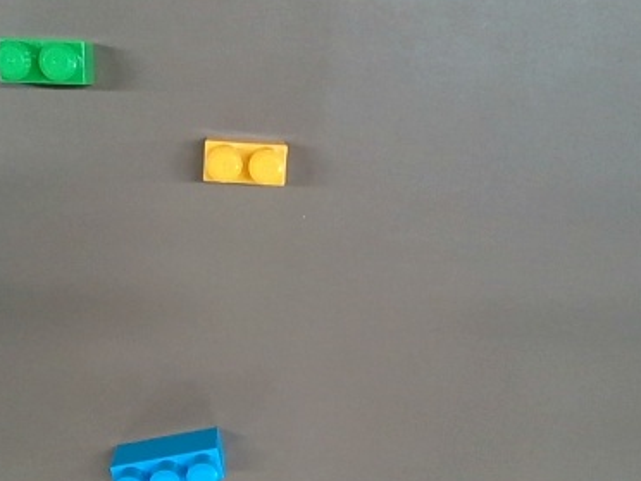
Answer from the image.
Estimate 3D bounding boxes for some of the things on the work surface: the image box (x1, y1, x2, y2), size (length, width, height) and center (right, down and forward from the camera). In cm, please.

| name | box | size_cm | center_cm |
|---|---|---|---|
| yellow toy brick | [203, 138, 288, 186] | [6.2, 3.1, 4.0] | [-5.9, -6.1, 51.7] |

